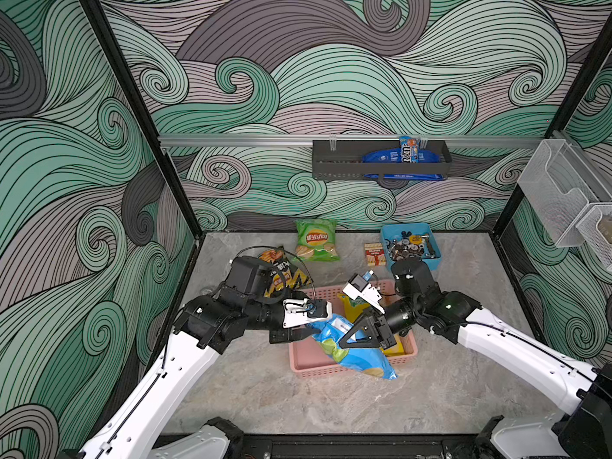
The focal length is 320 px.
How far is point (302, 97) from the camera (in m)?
0.896
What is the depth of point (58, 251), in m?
0.646
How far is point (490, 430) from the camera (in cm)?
65.8
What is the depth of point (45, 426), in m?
0.616
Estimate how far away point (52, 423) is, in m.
0.629
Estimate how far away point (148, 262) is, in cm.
95.9
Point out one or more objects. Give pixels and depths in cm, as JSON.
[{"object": "red playing card box", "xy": [375, 256], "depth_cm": 113.5}, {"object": "blue packet on shelf", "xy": [387, 155], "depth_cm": 94.9}, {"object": "small snack packet on shelf", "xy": [409, 145], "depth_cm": 92.4}]
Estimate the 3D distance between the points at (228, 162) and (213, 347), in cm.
76.7
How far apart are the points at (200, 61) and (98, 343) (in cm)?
74.5
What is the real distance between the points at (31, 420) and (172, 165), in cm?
76.3
